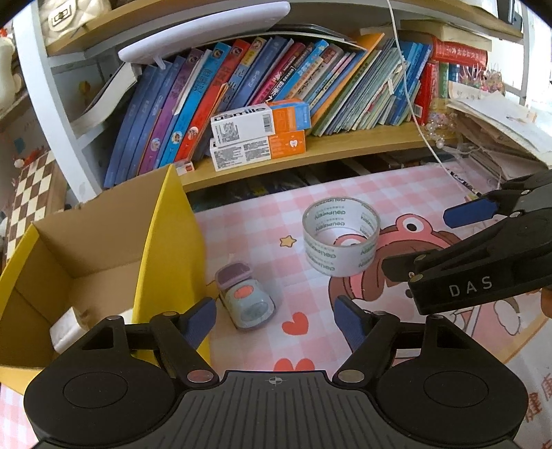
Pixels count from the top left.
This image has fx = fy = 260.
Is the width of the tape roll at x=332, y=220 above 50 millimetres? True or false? True.
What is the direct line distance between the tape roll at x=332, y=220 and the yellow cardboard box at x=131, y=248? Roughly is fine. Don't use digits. Two hundred sixty-two millimetres.
